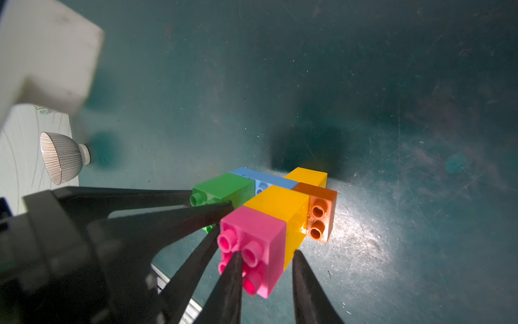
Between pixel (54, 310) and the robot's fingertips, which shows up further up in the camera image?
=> The robot's fingertips are further up in the camera image.
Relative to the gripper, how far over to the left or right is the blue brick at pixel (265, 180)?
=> Best guess: 2 millimetres right.
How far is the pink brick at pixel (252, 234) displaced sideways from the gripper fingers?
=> From here, 5 millimetres left.
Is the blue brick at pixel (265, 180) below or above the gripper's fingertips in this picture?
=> The blue brick at pixel (265, 180) appears above the gripper's fingertips in the picture.
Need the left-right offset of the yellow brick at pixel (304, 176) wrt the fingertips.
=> 37 millimetres right to line up with the yellow brick at pixel (304, 176).
